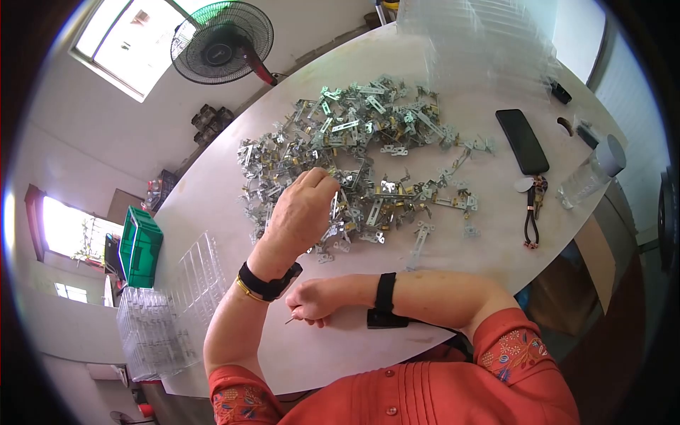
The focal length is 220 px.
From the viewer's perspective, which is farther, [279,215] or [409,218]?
[409,218]

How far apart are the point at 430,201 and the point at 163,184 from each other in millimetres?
3235

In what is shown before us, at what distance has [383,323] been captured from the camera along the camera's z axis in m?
0.33

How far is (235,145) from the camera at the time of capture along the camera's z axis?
66.0 centimetres

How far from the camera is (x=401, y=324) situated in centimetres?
32.3

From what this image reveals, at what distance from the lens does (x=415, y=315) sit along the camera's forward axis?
28.9 cm

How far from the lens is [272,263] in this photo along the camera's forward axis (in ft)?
0.88

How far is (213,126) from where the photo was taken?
2125 millimetres

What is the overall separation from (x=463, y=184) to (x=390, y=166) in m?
0.15

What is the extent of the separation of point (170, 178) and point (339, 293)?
3354mm

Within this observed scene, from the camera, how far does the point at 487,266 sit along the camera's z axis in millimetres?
310

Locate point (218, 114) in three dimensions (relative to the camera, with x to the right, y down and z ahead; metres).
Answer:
(-1.452, -1.233, 2.018)

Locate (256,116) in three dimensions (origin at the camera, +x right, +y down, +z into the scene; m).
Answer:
(-0.307, -0.367, 0.664)

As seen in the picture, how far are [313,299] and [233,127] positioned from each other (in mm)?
711

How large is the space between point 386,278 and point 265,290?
179 mm

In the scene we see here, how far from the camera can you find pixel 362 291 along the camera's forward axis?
1.019 ft

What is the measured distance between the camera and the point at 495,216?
0.33 metres

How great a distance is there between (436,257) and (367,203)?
15.6 cm

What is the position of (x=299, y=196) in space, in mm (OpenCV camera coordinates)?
(-57, -31, 278)
